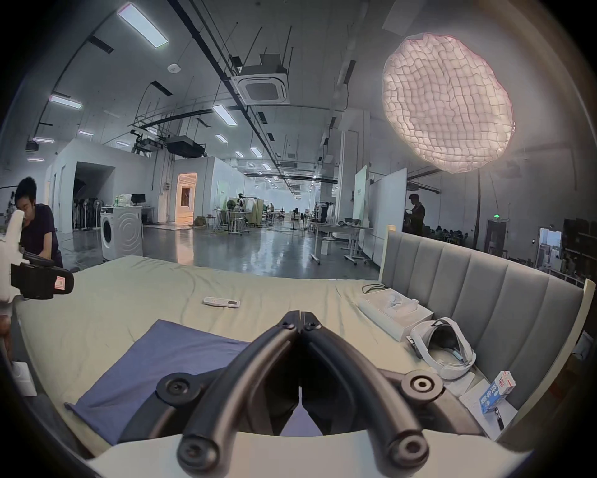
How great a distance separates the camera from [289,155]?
303.10 inches

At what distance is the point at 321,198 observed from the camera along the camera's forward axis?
702.6cm

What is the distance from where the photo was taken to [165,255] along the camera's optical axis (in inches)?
110.53

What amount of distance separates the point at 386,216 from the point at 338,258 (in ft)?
4.446

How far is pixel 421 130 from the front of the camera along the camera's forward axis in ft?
2.567

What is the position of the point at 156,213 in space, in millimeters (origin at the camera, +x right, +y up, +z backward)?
(-5756, 1021, -5657)

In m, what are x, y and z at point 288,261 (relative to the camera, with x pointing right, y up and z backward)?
(-0.181, -0.422, -3.316)

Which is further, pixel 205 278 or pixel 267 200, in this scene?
pixel 267 200

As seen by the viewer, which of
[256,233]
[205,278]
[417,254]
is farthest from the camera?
[256,233]

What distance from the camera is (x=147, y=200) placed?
5.479m

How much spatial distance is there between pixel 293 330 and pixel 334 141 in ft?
25.161

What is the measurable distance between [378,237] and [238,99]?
4.640 meters

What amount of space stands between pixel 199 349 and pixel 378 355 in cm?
54.3

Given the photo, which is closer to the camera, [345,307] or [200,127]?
[345,307]

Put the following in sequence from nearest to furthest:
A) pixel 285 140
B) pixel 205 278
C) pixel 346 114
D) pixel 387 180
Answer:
1. pixel 205 278
2. pixel 387 180
3. pixel 346 114
4. pixel 285 140

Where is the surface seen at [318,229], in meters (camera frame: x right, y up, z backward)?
(0.384, 0.188, -3.345)

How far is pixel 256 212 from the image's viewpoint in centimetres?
682.7

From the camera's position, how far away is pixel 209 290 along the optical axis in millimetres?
782

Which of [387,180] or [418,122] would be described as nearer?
[418,122]

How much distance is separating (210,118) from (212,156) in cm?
162.1

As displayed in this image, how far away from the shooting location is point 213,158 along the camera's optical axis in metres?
6.335

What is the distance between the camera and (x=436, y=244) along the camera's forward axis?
0.620 meters

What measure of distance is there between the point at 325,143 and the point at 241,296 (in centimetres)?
744.1
